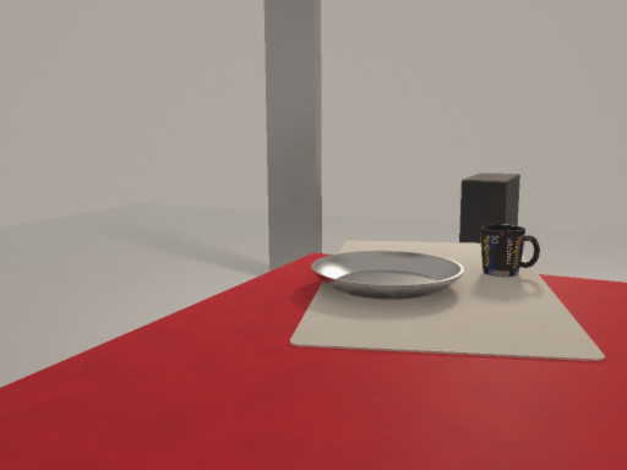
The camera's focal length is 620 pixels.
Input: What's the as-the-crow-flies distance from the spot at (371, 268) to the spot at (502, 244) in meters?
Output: 0.230 m
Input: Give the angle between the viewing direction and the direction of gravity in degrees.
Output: 80°
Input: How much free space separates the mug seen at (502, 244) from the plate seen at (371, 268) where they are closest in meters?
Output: 0.067 m
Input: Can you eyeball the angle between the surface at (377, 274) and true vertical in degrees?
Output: 89°
